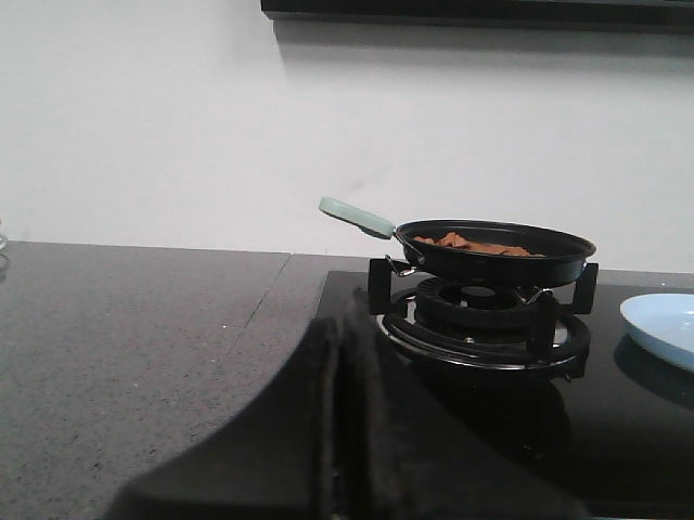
Question: Which object has the greater depth, the pale green handle or pixel (368, 134)?
Answer: pixel (368, 134)

Question: Am I right that pixel (165, 353) is closer to the camera than pixel (517, 23), or not? True or false?
Answer: true

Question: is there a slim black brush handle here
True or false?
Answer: false

